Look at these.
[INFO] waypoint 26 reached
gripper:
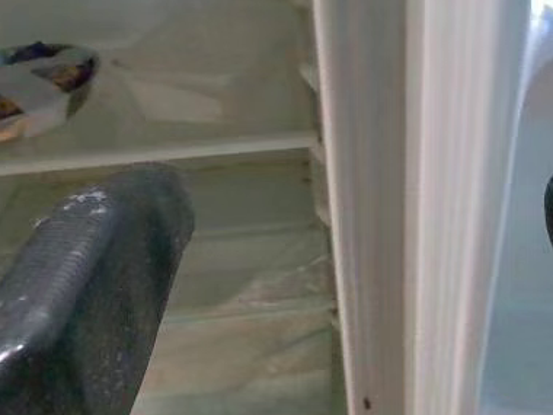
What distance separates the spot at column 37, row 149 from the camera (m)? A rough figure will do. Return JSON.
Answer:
{"value_m": 0.47}
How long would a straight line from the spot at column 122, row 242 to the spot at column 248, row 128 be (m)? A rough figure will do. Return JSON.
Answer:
{"value_m": 0.40}
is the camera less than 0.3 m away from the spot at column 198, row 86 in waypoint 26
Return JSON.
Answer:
{"value": false}
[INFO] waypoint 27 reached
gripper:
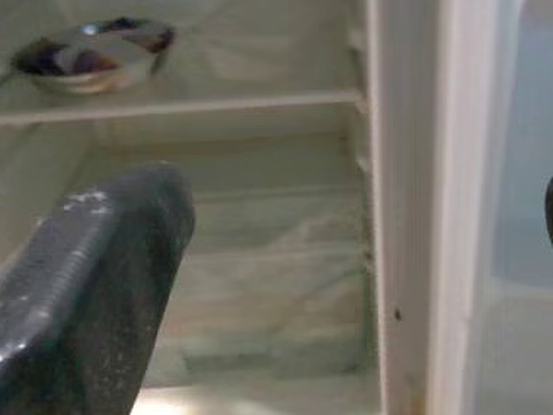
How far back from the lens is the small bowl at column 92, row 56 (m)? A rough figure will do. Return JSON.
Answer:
{"value_m": 0.59}
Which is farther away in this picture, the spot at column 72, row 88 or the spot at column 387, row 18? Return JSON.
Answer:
{"value": "spot at column 72, row 88"}
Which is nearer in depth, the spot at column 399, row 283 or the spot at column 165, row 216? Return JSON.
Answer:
{"value": "spot at column 165, row 216"}
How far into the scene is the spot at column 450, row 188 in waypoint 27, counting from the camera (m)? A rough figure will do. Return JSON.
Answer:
{"value_m": 0.34}
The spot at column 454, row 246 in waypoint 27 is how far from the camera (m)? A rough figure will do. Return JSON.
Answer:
{"value_m": 0.35}
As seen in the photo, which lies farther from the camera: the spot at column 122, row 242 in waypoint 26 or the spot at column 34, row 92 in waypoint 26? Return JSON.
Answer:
{"value": "spot at column 34, row 92 in waypoint 26"}
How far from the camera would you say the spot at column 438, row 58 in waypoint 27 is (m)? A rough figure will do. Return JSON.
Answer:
{"value_m": 0.33}
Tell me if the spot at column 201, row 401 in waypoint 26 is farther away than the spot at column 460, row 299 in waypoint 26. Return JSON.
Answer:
{"value": true}
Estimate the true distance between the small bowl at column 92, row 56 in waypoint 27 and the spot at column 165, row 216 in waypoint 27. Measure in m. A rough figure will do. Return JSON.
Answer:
{"value_m": 0.54}
